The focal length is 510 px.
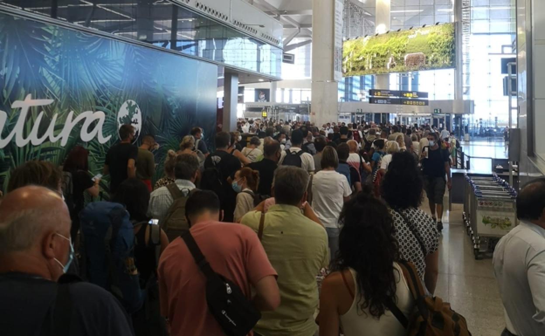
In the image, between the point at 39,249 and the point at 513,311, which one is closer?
the point at 39,249

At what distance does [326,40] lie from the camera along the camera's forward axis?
25.0 m

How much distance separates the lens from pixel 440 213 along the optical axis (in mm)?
9500

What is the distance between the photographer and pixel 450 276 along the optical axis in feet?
21.9

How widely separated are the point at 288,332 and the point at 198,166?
94.2 inches

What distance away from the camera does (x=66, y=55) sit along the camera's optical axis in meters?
8.52

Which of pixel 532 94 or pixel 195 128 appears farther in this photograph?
pixel 195 128

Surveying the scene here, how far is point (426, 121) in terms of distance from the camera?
4784 centimetres

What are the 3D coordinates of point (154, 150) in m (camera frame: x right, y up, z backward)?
(-2.61, 0.39, -11.31)

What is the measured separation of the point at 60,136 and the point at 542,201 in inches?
298

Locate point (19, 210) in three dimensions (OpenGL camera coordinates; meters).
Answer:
(-0.79, -0.13, -1.60)

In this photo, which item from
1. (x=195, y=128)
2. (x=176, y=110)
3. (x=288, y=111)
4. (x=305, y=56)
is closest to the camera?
(x=195, y=128)

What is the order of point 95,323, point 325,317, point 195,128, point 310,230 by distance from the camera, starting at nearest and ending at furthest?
point 95,323 < point 325,317 < point 310,230 < point 195,128

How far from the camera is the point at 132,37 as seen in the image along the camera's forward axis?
34.0 ft

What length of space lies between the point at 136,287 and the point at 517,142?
754 cm

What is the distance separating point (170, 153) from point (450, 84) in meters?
48.2

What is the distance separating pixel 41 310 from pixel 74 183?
174 inches

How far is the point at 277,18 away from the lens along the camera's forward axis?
45781mm

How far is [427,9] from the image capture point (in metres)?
52.7

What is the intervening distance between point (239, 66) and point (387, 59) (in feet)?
75.0

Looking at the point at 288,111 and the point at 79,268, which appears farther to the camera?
the point at 288,111

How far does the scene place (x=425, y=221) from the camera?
3.19m

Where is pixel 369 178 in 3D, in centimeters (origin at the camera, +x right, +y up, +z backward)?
(181, -20, -952)
